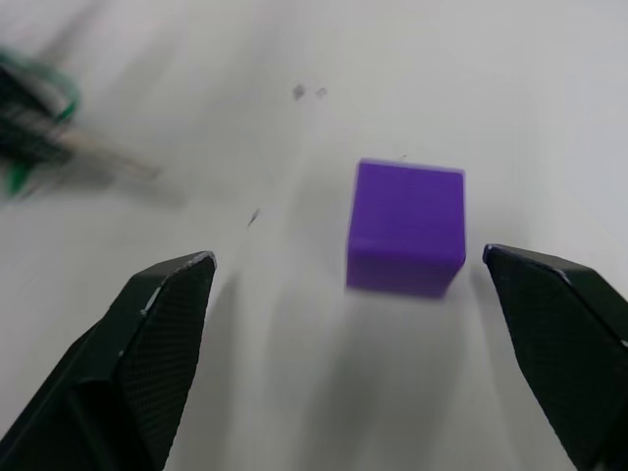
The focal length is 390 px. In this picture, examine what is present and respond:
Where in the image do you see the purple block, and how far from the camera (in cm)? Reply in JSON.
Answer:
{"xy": [406, 227], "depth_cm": 9.3}

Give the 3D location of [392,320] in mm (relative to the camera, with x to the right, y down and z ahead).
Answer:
(21, 25, 108)

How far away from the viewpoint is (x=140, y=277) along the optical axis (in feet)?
0.240

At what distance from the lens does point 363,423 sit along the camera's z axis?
96 mm

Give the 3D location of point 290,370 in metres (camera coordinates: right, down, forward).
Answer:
(-0.007, 0.037, 0.103)

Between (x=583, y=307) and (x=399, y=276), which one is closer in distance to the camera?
(x=583, y=307)

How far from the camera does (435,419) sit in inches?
3.70

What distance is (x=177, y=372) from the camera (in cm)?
7.4

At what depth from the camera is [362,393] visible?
0.325 ft

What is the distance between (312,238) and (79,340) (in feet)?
0.232

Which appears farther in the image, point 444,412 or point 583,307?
point 444,412

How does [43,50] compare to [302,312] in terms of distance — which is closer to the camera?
[302,312]

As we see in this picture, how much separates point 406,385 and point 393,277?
28 mm

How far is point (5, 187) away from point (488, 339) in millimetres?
173

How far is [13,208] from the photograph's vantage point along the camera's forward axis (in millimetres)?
137

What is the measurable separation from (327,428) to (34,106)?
126 mm

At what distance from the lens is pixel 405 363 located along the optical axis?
4.01 inches

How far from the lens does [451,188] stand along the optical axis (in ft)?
0.322
